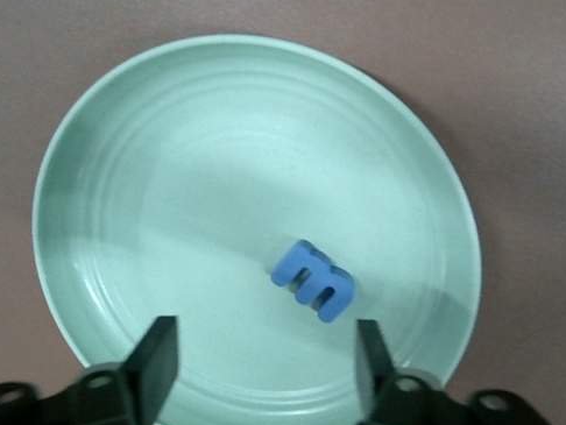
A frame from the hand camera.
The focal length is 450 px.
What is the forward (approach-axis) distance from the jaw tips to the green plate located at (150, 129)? approximately 5.1 cm
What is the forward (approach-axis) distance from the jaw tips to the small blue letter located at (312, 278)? approximately 4.2 cm
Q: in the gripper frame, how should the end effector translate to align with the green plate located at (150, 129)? 5.6 cm left / 8.2 cm up
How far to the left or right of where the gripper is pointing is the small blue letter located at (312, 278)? 1.8 cm right
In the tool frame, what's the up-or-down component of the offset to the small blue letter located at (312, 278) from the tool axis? 1.5 cm up
